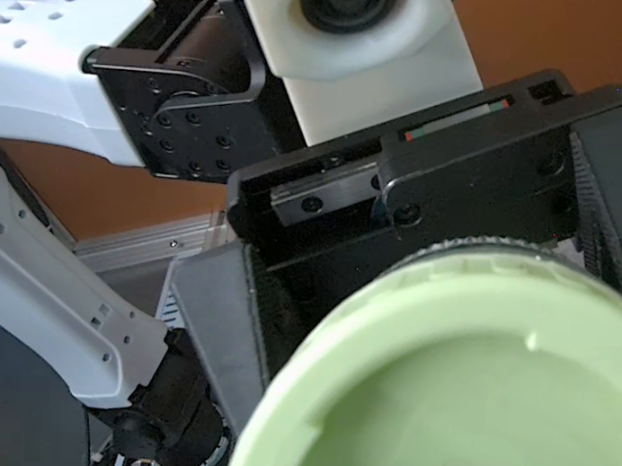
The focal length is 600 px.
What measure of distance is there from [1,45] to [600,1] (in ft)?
1.901

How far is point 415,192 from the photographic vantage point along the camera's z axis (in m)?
0.153

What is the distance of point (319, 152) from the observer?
0.171 m

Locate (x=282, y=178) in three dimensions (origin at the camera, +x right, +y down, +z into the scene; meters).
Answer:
(-0.006, -0.014, 0.174)

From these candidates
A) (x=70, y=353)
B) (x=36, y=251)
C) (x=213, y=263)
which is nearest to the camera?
(x=213, y=263)

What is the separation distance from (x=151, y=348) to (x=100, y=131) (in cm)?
29.6

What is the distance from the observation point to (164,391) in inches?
22.48

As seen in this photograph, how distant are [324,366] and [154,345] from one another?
0.500m

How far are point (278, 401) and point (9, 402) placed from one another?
774 millimetres

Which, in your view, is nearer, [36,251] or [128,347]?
[36,251]

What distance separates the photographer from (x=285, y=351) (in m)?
0.155

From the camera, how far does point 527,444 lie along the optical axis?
84 mm

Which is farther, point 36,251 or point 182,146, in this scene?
point 36,251

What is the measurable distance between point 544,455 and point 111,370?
488 mm

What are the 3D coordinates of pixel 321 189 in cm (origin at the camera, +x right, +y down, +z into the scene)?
(0.4, -1.1, 16.4)

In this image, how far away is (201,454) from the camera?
61.7cm

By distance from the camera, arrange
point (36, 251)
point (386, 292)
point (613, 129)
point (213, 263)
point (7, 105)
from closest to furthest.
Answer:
point (386, 292), point (613, 129), point (213, 263), point (7, 105), point (36, 251)

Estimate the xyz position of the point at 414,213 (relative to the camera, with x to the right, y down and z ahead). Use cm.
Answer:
(2.8, -0.5, 15.9)

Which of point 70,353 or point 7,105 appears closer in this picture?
point 7,105

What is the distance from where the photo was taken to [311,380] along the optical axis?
84mm

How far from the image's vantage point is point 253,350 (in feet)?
0.483

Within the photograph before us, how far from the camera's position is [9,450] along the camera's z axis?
741mm

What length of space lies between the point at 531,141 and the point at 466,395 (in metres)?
0.080
